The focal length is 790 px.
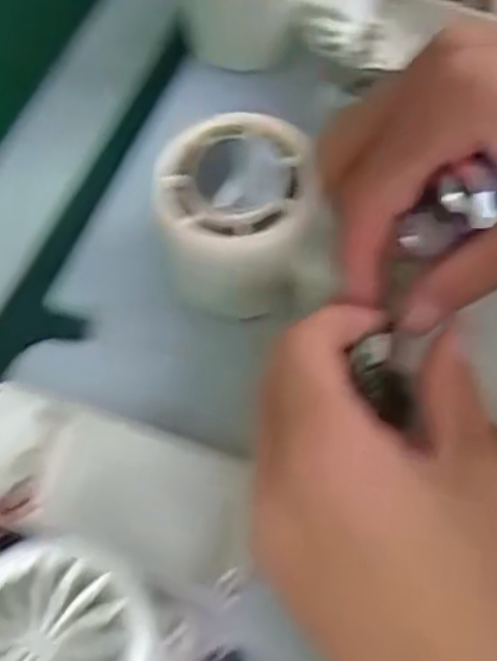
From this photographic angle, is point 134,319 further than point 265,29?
No

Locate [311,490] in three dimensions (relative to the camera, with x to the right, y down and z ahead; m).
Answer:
(0.016, 0.041, 0.205)

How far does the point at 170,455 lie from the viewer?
0.262 metres

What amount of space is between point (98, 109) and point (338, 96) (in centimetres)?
12.6

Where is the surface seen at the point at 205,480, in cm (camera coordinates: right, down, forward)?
(-1.5, 5.0, 26.2)

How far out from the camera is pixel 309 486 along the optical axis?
0.673 ft

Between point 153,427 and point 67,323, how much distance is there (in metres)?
0.064

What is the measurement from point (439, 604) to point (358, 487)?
1.24 inches

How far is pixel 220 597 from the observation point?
0.243 meters

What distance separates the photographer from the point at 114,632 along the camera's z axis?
189 mm

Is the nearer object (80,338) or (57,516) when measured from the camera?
(57,516)

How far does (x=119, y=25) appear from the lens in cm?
37.9

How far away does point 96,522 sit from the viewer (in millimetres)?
255

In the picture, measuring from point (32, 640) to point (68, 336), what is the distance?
13.3 cm

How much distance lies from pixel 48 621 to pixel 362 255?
0.459ft

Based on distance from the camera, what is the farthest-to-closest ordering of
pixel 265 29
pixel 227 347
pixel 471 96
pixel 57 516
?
pixel 265 29, pixel 227 347, pixel 57 516, pixel 471 96

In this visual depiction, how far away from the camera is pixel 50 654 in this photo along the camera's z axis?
0.186 meters

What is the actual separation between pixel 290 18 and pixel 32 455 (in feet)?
0.652

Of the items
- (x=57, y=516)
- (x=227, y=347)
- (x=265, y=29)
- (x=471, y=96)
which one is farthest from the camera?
(x=265, y=29)

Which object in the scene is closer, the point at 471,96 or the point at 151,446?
the point at 471,96

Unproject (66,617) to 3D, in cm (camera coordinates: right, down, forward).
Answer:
(-4.5, 7.1, 19.2)

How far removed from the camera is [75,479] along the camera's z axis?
0.848ft

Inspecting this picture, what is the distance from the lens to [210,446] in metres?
0.266
